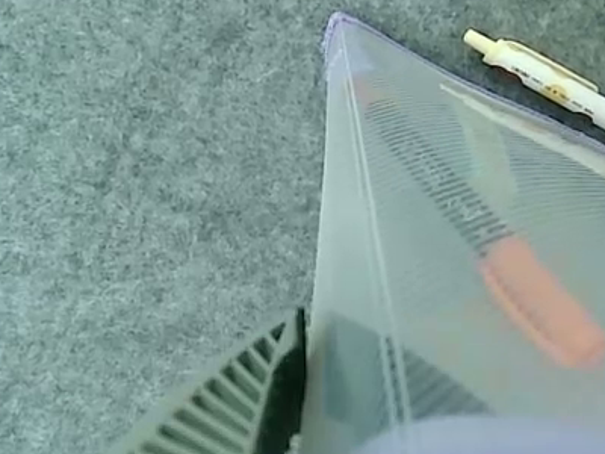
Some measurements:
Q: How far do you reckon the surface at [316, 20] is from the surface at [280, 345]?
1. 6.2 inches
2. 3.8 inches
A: 1
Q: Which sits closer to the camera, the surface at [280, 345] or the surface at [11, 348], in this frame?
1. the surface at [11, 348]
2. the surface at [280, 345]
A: 2
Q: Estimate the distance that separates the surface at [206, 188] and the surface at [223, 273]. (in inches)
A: 1.3 inches.
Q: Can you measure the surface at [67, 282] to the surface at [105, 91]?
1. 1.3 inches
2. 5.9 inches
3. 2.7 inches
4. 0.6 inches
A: 3
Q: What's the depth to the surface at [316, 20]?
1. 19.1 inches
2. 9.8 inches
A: 2
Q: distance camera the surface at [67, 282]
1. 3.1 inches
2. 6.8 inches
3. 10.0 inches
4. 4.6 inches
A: 3
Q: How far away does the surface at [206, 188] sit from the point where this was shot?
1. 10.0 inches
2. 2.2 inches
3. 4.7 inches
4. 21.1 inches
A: 1
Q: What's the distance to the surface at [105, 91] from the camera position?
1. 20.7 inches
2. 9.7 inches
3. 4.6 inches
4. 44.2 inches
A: 2
